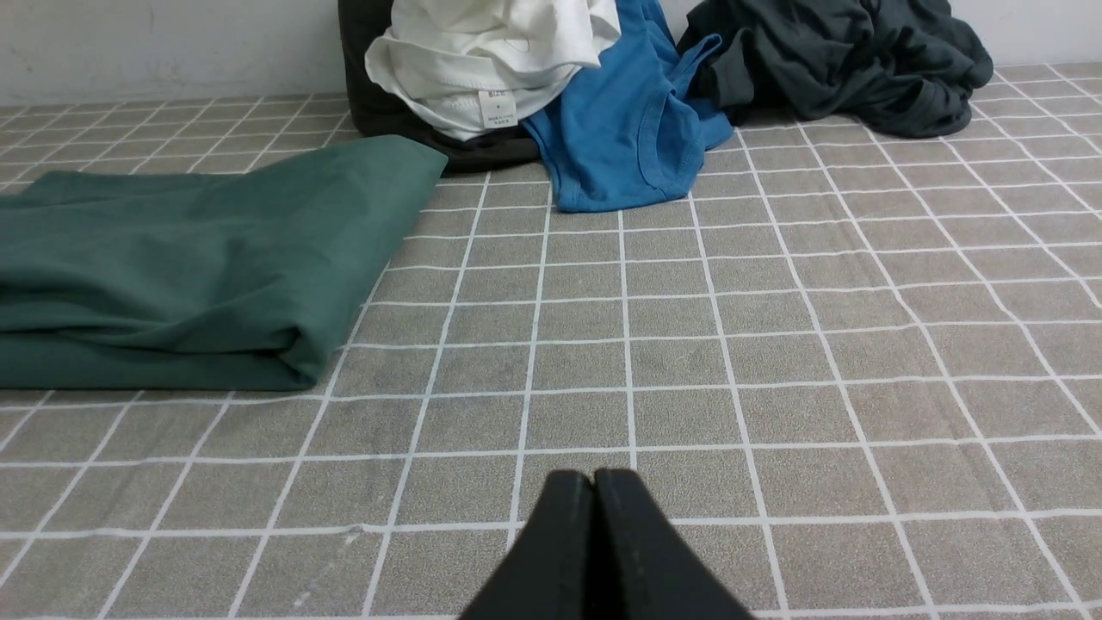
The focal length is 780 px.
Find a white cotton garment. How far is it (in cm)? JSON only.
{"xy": [461, 48], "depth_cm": 58.6}
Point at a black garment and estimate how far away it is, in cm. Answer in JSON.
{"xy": [882, 61], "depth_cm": 65.4}
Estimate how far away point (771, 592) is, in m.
0.280
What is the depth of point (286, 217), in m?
0.446
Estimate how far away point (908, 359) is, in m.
0.384
